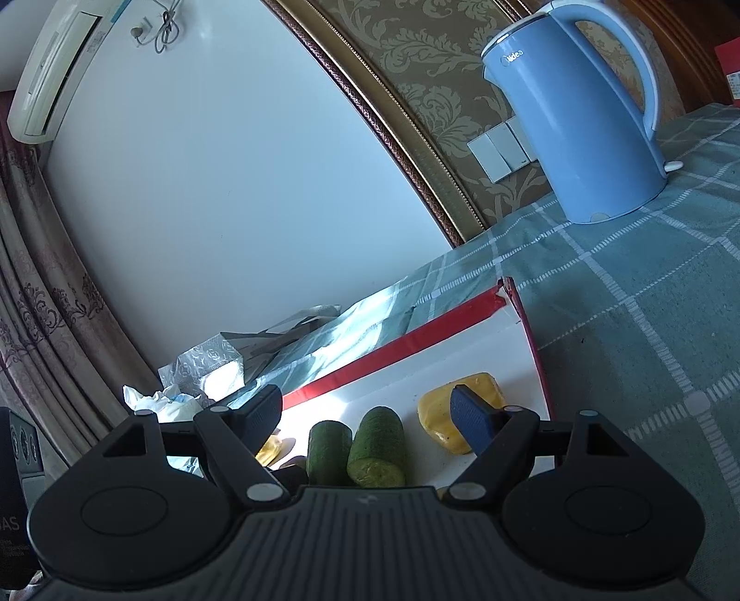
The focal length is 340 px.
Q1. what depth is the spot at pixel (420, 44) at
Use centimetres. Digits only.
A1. 50.5

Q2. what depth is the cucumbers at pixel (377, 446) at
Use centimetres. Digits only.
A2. 18.5

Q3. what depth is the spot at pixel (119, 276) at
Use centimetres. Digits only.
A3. 107.8

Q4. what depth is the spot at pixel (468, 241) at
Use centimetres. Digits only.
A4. 63.0

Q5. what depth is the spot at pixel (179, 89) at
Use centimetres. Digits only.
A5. 72.5

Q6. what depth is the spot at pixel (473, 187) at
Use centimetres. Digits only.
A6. 59.7

